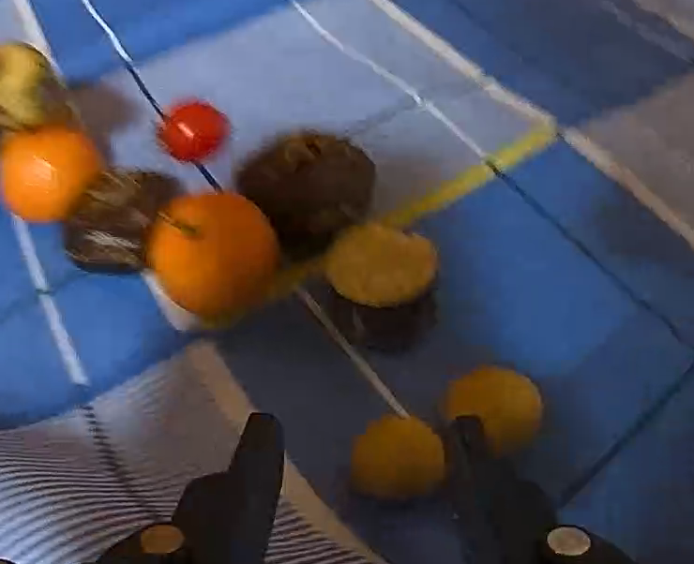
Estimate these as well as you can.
<question>Give me the range from the camera to pixel (379, 396).</question>
<answer>Approximately 16.9cm.</answer>
<question>dist pixel (99, 422) to pixel (379, 396)?</question>
<answer>Approximately 8.6cm.</answer>
<question>Need to know the nearer one: pixel (131, 170) or pixel (345, 466).</question>
<answer>Pixel (345, 466).</answer>
<question>Who's farther from the camera here, pixel (633, 134) or pixel (339, 243)?</question>
<answer>Pixel (633, 134).</answer>
<question>Say the depth of pixel (137, 358).</question>
<answer>Approximately 17.6cm.</answer>
<question>Pixel (99, 422) is how far from the camera?</question>
<answer>Approximately 16.2cm.</answer>
<question>Estimate the real-world distance between pixel (339, 243) and pixel (137, 358).</question>
<answer>Approximately 7.5cm.</answer>
